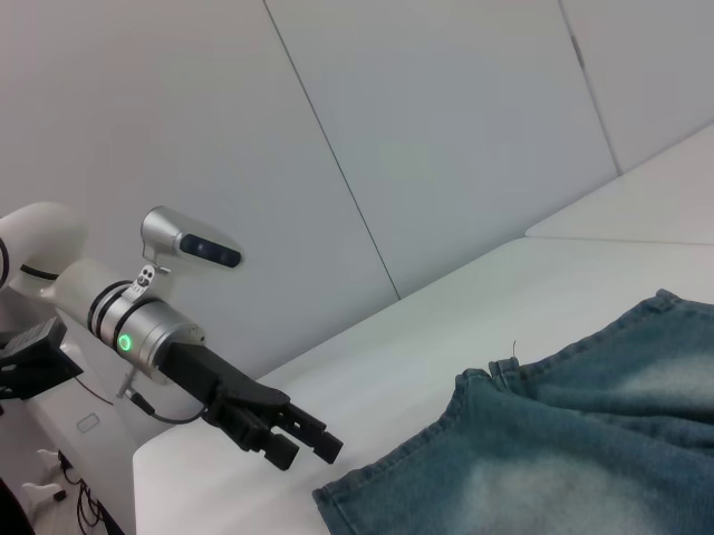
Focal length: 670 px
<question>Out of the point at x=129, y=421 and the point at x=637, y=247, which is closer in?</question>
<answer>the point at x=637, y=247</answer>
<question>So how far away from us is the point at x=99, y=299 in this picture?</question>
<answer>about 22.8 in</answer>
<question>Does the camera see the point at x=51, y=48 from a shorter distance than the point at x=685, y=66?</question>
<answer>yes</answer>
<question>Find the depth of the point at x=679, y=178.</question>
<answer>about 34.9 in</answer>
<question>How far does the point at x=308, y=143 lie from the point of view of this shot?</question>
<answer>about 35.4 in</answer>
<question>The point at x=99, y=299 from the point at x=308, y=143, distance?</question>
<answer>about 15.9 in</answer>
